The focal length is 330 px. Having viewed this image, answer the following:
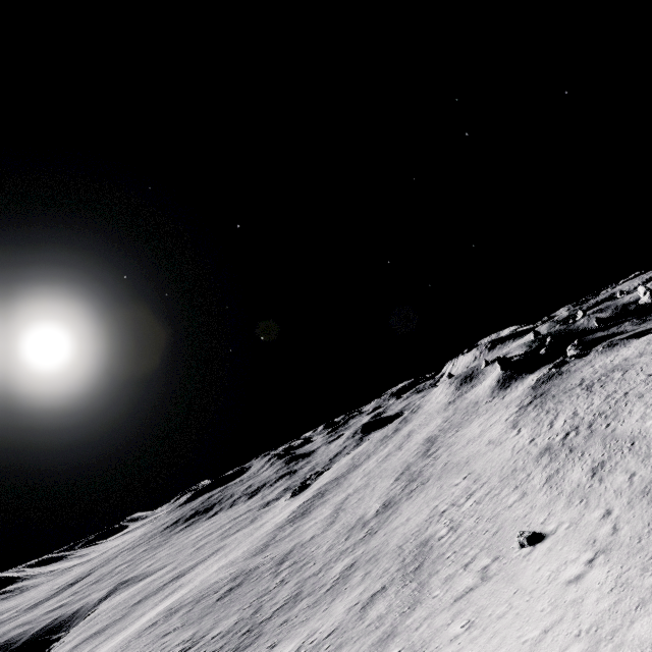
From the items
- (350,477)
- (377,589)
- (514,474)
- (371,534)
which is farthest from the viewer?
(350,477)

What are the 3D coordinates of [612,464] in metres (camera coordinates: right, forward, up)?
(16.92, 19.23, -8.14)

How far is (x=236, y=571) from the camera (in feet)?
162

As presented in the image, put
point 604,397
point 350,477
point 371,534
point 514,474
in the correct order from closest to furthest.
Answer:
point 514,474
point 604,397
point 371,534
point 350,477

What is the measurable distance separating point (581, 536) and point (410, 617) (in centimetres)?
1013

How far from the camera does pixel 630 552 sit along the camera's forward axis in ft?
40.0

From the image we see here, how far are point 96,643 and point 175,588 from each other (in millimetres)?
14423

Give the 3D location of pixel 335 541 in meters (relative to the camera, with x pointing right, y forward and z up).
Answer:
(1.18, 39.84, -26.33)

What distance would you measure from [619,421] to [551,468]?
579 cm

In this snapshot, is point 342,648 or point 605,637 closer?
point 605,637

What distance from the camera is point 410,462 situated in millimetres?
54438

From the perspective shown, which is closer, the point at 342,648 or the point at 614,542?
the point at 614,542

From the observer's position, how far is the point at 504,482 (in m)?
27.4

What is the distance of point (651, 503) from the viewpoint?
46.0 ft

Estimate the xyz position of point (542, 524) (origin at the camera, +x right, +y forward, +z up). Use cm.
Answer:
(1230, 1852, -1125)

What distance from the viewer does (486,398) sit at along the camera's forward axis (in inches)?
2435

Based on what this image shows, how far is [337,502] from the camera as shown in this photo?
6022cm

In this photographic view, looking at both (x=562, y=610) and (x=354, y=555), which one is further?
(x=354, y=555)

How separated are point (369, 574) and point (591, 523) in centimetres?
1897

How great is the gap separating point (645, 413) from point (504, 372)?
4822cm

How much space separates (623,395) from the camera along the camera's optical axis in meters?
27.3

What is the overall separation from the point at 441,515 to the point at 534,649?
20.4 m

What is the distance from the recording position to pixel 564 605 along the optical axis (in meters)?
11.7
